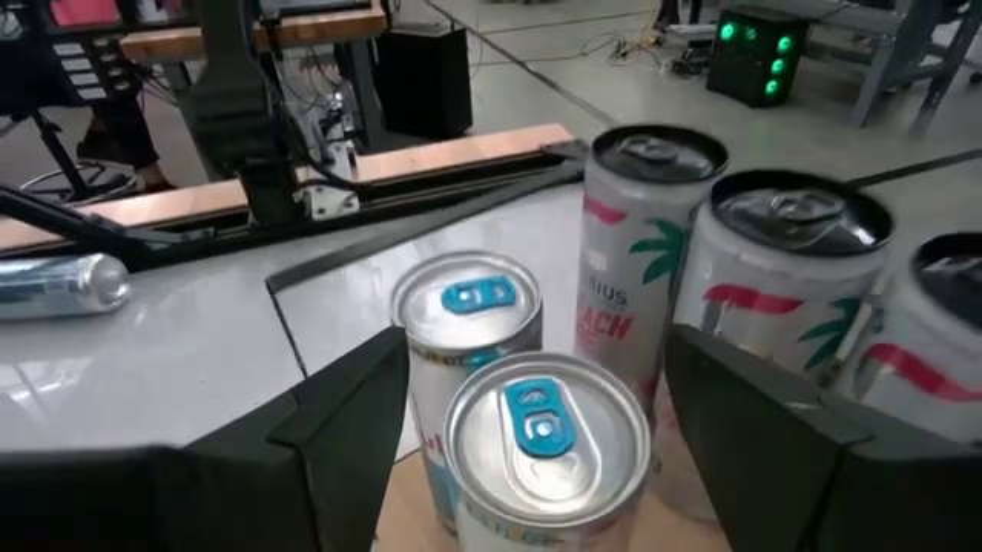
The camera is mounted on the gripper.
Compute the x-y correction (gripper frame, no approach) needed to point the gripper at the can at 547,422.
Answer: 0.5 cm right, 2.5 cm down
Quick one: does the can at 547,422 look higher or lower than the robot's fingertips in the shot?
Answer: lower
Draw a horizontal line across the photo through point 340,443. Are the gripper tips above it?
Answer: yes
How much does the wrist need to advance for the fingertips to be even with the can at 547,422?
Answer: 1.1 cm
